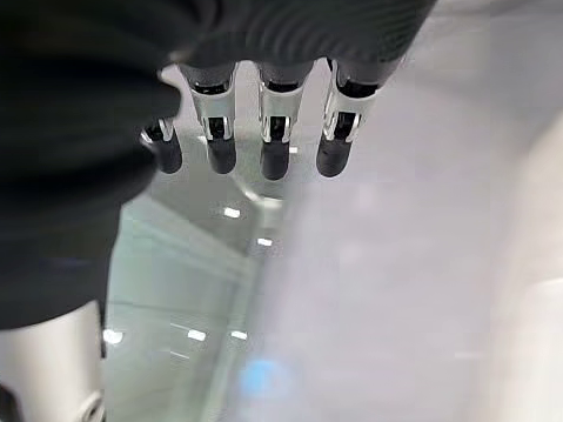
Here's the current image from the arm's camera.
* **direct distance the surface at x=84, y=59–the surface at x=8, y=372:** 2.3 inches
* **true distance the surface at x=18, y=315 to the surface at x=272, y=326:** 21.8 inches
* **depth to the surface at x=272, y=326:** 23.2 inches
